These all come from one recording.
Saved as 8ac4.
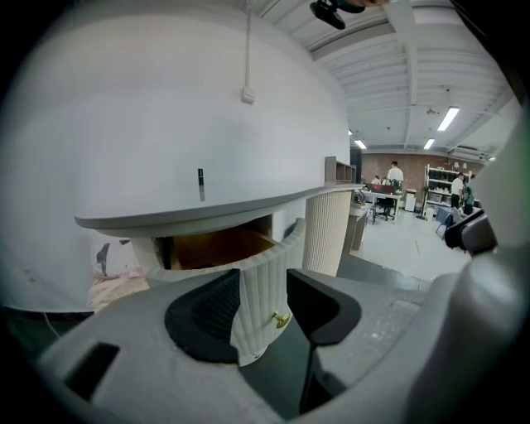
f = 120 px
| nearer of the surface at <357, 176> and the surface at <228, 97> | The surface at <228, 97>. |
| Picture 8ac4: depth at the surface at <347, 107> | 2274 mm. |
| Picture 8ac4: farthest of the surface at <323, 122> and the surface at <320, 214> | The surface at <323, 122>. |
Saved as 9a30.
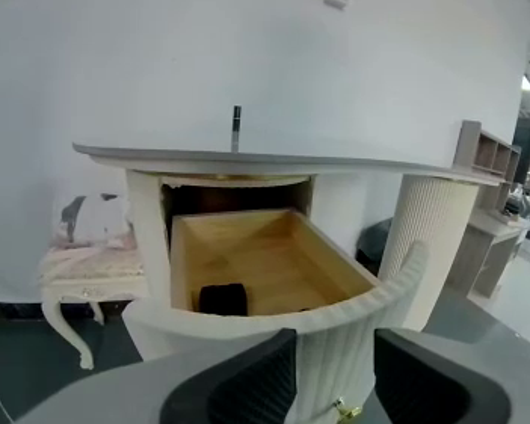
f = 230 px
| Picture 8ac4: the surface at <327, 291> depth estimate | 61 mm. |
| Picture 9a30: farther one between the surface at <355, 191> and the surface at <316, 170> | The surface at <355, 191>. |
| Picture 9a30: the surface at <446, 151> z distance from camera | 1066 mm. |
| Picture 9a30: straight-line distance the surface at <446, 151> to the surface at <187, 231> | 1432 mm. |
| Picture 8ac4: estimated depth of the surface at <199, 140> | 555 mm. |
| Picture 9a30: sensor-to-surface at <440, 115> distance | 965 mm. |
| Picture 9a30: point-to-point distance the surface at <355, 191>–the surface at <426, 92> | 660 mm. |
